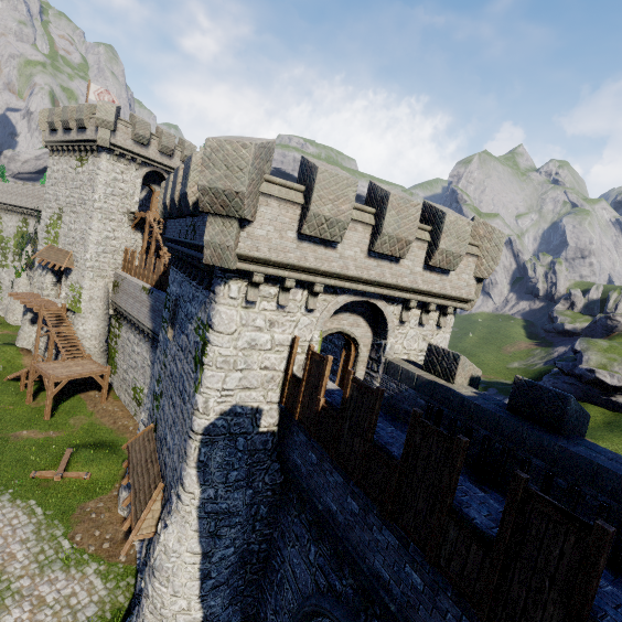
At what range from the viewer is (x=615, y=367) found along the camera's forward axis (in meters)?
40.9

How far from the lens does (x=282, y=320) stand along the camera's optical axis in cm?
1080

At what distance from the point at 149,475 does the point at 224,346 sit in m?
7.37

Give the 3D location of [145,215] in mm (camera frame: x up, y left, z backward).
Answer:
(8259, 14302, -29500)

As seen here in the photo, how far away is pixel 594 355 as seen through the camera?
4261 centimetres

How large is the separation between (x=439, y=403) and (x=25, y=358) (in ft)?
122

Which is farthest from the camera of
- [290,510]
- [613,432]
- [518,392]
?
[613,432]

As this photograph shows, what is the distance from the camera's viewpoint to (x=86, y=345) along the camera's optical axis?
96.4 feet

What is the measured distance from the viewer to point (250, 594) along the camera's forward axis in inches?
492

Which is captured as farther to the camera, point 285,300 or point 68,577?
point 68,577

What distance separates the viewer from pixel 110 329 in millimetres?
31939

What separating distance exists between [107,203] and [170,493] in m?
25.9

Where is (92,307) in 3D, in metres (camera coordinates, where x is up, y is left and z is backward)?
(0.38, 18.71, -29.38)

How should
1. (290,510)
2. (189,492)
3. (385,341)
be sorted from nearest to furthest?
(189,492)
(290,510)
(385,341)

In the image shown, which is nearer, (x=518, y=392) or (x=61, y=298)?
(x=518, y=392)

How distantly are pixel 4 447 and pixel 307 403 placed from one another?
22.1 metres

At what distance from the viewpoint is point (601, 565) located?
4204mm

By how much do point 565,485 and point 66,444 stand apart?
2619cm

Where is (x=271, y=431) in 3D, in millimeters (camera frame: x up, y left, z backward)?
(-3860, 1276, -11478)

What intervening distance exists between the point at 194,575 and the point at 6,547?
35.7 feet

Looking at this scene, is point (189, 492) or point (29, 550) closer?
point (189, 492)

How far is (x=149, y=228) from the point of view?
2936 centimetres

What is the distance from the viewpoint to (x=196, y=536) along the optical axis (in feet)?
34.9
